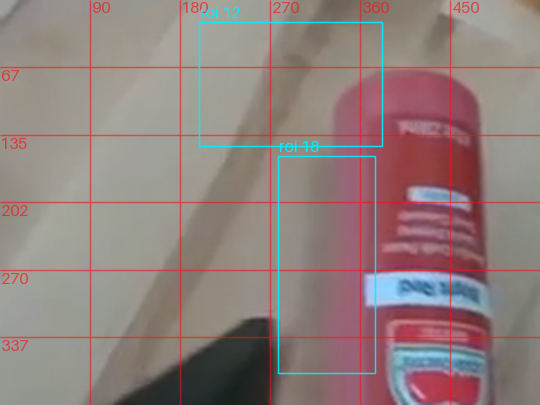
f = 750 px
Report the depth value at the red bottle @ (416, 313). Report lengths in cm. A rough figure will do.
20cm, roughly.
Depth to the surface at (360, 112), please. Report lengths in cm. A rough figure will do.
Somewhere near 23cm.
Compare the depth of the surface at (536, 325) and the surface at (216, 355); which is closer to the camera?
The surface at (216, 355) is the nearer one.
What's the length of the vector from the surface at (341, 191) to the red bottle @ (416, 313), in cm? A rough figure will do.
My estimate is 5cm.
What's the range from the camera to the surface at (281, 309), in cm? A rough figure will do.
Somewhere near 25cm.
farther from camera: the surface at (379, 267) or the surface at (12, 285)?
I think the surface at (12, 285).
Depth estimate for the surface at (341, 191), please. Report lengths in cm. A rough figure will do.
About 23cm.
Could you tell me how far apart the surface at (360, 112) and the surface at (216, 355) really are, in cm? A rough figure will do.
Just about 15cm.
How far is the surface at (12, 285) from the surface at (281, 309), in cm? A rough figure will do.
Just about 9cm.
